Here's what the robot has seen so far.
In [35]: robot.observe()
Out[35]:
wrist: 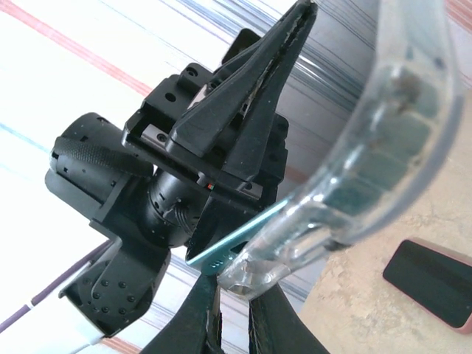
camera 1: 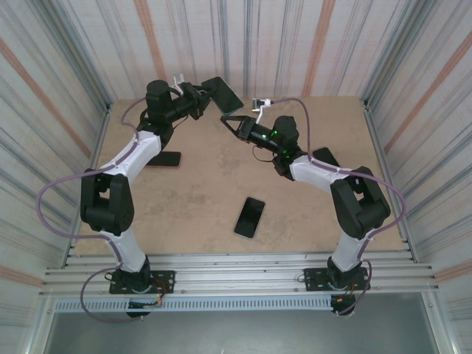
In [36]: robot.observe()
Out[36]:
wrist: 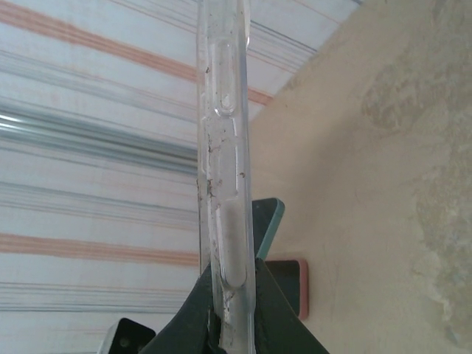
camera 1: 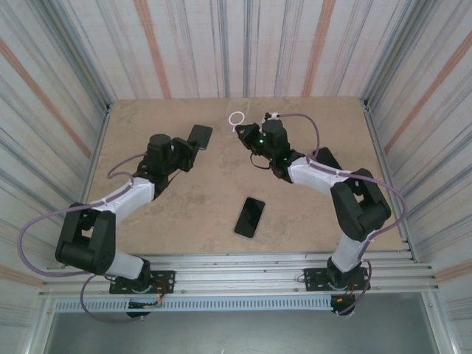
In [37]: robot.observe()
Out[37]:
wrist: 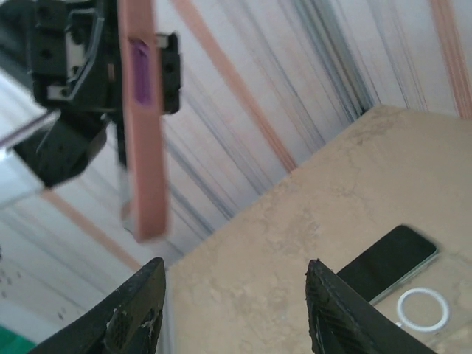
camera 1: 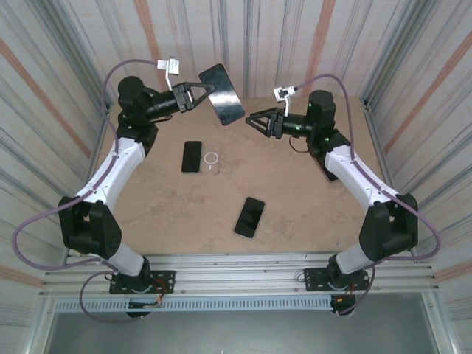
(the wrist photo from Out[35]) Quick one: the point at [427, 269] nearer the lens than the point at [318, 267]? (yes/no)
yes

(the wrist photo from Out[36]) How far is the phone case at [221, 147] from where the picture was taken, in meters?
0.073 m

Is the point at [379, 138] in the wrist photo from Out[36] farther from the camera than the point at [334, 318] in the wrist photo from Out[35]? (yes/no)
no

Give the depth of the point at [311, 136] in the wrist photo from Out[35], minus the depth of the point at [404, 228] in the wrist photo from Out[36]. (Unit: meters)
0.434 m

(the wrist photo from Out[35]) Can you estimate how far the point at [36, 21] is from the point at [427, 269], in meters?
0.857 m

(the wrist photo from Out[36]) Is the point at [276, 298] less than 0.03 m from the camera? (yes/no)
no

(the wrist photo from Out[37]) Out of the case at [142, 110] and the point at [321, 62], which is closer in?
the case at [142, 110]

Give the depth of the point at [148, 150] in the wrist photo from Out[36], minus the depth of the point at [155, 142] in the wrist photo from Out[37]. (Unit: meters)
0.640 m

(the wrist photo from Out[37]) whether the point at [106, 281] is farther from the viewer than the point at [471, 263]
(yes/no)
yes

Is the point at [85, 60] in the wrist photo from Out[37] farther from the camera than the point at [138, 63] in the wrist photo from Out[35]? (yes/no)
no

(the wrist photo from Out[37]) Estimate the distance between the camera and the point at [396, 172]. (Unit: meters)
0.548 m

